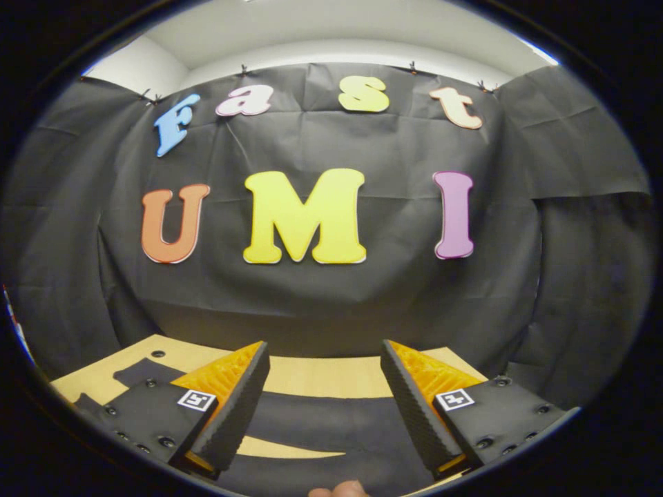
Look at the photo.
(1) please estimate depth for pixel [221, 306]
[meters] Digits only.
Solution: 0.63
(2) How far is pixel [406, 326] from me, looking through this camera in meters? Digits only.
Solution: 0.65
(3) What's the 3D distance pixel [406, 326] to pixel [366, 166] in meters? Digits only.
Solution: 0.60
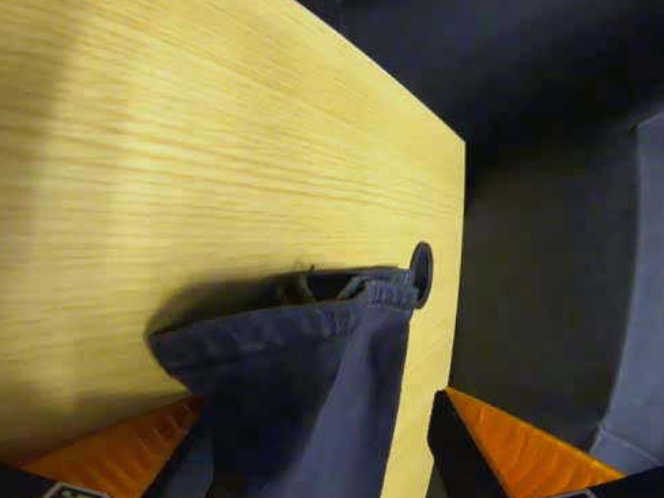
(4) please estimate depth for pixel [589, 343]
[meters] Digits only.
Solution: 0.39
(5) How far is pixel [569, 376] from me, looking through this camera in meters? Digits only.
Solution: 0.40
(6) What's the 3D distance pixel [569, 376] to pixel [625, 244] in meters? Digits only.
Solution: 0.17
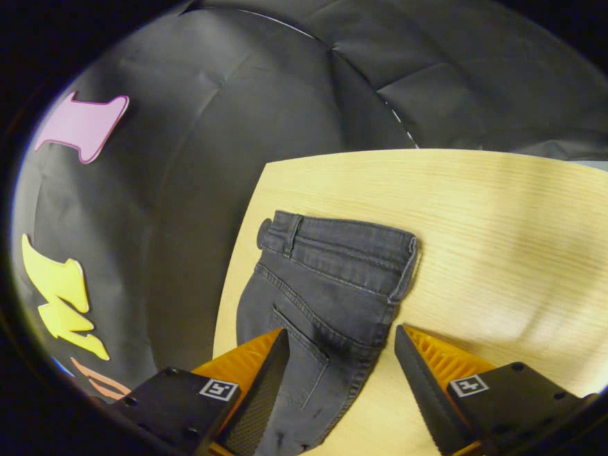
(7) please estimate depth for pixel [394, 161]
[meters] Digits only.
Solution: 0.18
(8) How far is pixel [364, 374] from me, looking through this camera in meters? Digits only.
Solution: 0.13
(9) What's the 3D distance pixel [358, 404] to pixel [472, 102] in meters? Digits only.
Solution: 0.81
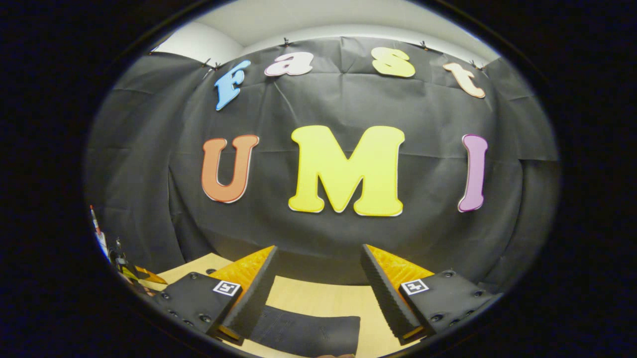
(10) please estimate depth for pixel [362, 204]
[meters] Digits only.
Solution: 0.45
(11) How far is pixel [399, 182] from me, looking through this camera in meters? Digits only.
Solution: 0.43
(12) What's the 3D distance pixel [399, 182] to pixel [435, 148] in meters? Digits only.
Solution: 0.19
